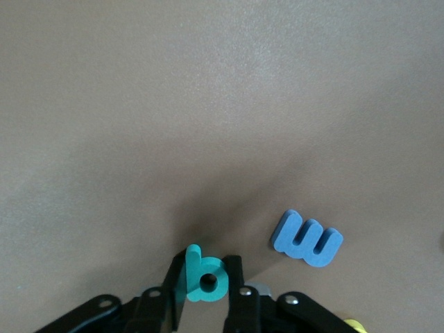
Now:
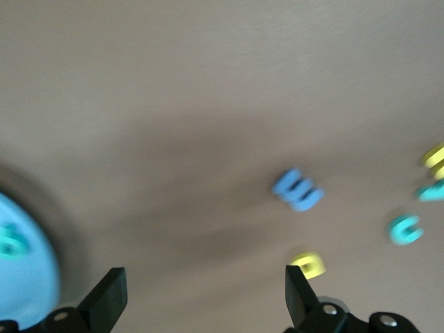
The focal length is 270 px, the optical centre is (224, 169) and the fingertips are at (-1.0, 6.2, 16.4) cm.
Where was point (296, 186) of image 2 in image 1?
[305, 234]
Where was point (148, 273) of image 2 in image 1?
out of view
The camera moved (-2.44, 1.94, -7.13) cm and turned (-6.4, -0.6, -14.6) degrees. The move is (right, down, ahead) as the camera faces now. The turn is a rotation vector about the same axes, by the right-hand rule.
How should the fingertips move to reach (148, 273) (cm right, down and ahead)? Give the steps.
In image 1: out of view, so can't triangulate
Estimated depth ≈ 25.9 cm
Right of the camera ≈ -7.4 cm
Down from the camera ≈ 10.1 cm
From the fingertips = (right, down, depth) − fingertips = (-7.4, 10.1, 25.9) − (-1.0, 6.2, 16.4) = (-6.4, 3.9, 9.5) cm
Is that point where the fingertips would close? no
